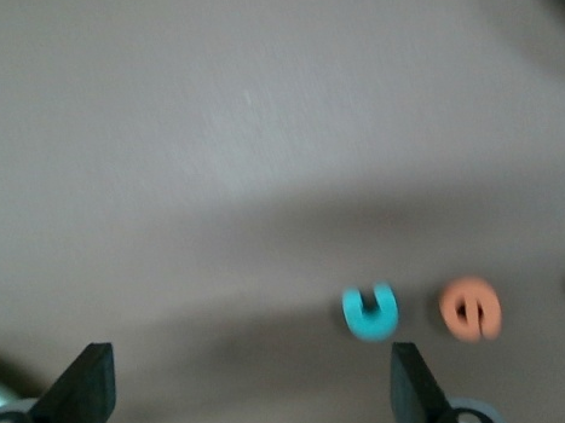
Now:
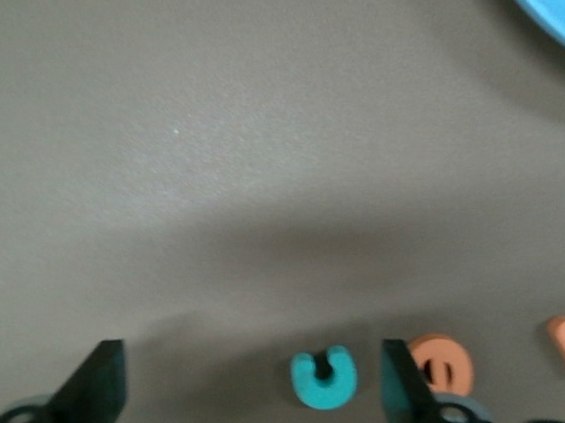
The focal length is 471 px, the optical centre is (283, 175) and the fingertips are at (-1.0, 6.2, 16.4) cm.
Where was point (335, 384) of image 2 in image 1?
[380, 319]
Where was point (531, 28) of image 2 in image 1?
out of view
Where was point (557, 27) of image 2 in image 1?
out of view
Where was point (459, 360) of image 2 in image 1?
[489, 301]
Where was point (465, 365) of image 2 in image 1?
[495, 306]
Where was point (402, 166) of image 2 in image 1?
[446, 133]
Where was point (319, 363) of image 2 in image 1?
[366, 299]
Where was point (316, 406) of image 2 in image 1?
[364, 338]
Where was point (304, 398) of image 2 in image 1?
[353, 330]
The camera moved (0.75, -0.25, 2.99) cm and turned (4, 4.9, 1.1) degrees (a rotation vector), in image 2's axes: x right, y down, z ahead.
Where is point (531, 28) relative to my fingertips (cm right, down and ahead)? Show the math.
In image 1: out of view, so can't triangulate
Depth ≈ 19.7 cm
Right of the camera = (x − centre x) × depth ÷ focal length = (531 − 283) × 19.7 ÷ 471 = 10.4 cm
Down from the camera = (y − centre y) × depth ÷ focal length = (28 − 175) × 19.7 ÷ 471 = -6.1 cm
From the fingertips = (right, down, depth) − fingertips = (10.4, -6.1, 19.7) − (-1.0, 6.2, 16.4) = (11.4, -12.3, 3.3) cm
Between the fingers? no
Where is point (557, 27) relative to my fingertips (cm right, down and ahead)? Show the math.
In image 1: out of view, so can't triangulate
Depth ≈ 17.0 cm
Right of the camera = (x − centre x) × depth ÷ focal length = (557 − 283) × 17.0 ÷ 471 = 9.9 cm
Down from the camera = (y − centre y) × depth ÷ focal length = (27 − 175) × 17.0 ÷ 471 = -5.3 cm
From the fingertips = (right, down, depth) − fingertips = (9.9, -5.3, 17.0) − (-1.0, 6.2, 16.4) = (10.9, -11.5, 0.6) cm
Between the fingers? no
